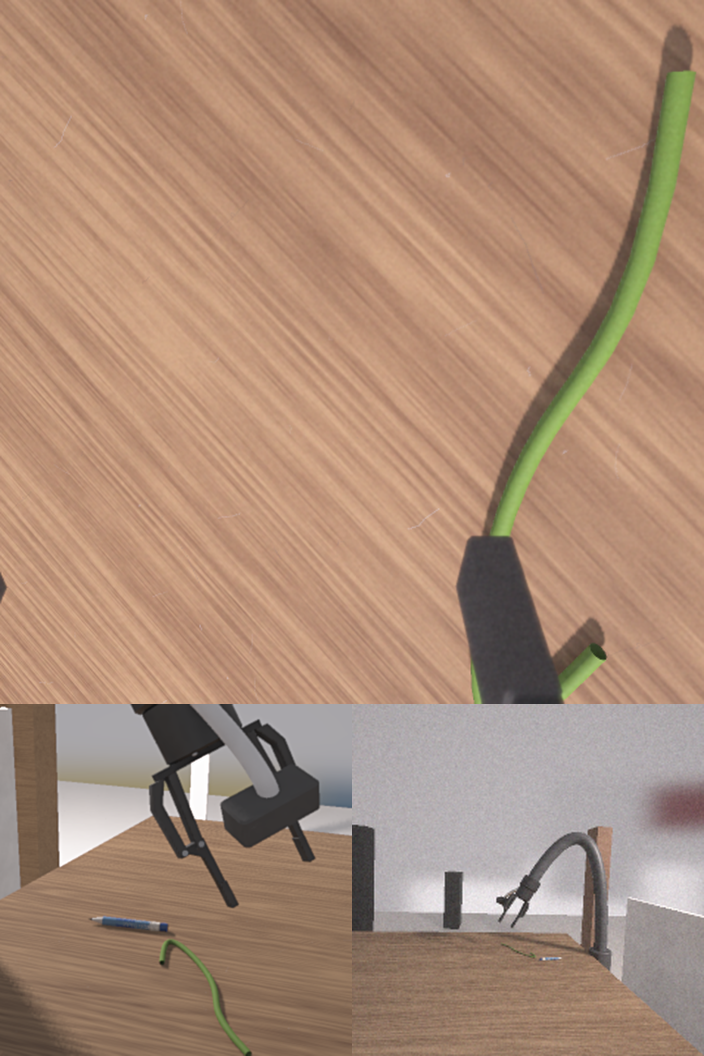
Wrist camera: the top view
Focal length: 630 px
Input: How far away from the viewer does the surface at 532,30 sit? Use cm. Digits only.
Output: 15.4
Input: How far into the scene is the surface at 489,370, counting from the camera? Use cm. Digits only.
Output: 18.3
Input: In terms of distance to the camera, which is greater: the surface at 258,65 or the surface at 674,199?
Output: surface at 258,65
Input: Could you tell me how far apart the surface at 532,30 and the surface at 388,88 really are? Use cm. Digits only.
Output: 3.8
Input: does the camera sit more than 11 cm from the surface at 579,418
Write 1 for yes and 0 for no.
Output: 1
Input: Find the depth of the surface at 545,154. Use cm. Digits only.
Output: 16.1
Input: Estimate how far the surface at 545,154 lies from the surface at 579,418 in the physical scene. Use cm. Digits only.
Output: 7.1
